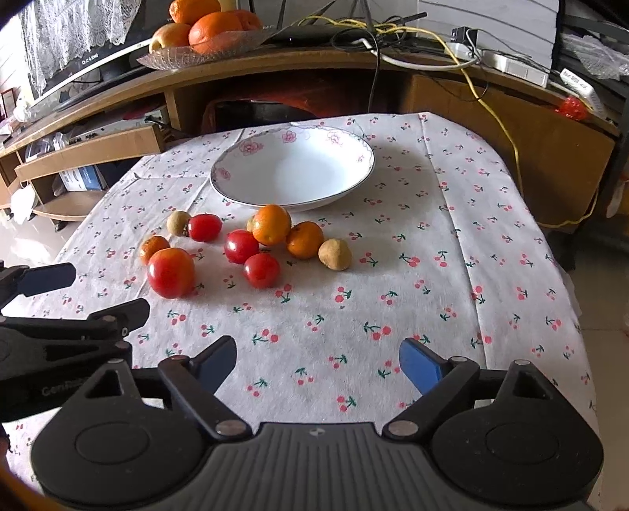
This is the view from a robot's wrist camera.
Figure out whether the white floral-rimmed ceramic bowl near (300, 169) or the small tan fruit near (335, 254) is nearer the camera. the small tan fruit
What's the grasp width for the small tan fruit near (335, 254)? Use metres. 0.027 m
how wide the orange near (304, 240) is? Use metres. 0.028 m
